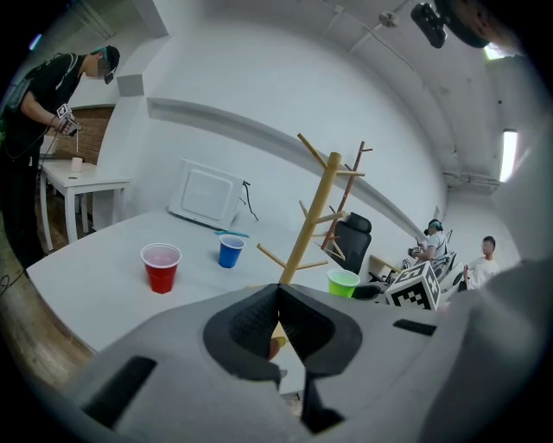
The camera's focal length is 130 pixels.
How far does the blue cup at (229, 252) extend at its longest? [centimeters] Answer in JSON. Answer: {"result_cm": 9.5}
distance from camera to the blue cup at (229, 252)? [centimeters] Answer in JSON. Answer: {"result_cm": 33.2}
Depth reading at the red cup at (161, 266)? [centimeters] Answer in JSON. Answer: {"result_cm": 16.1}
